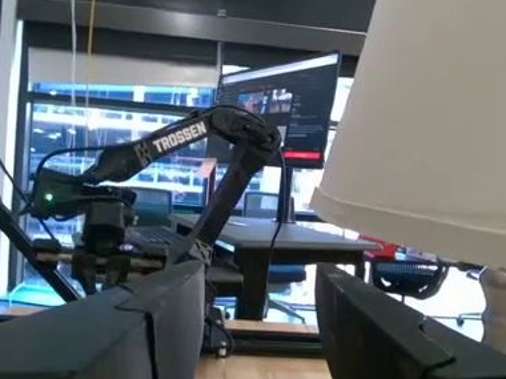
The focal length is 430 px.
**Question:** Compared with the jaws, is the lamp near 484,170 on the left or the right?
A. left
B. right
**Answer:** B

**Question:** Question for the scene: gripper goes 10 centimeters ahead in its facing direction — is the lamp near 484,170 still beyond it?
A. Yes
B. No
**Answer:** B

